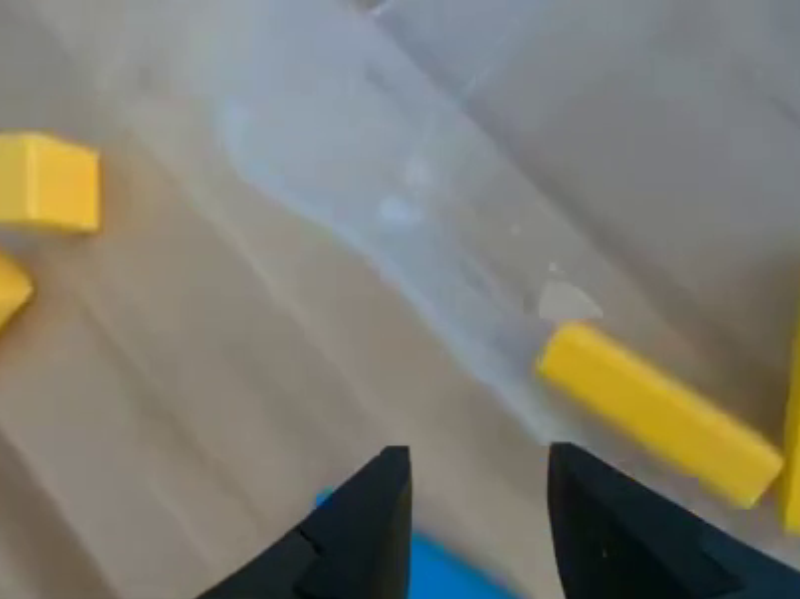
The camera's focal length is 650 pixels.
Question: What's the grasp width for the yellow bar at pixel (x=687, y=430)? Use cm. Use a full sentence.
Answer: The yellow bar at pixel (x=687, y=430) measures 1.6 centimetres across.

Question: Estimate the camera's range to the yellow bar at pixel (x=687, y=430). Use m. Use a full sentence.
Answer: The yellow bar at pixel (x=687, y=430) lies at roughly 0.154 metres from the camera.

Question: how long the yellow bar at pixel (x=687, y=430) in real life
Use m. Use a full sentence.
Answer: The physical length of the yellow bar at pixel (x=687, y=430) comes to roughly 0.060 metres.

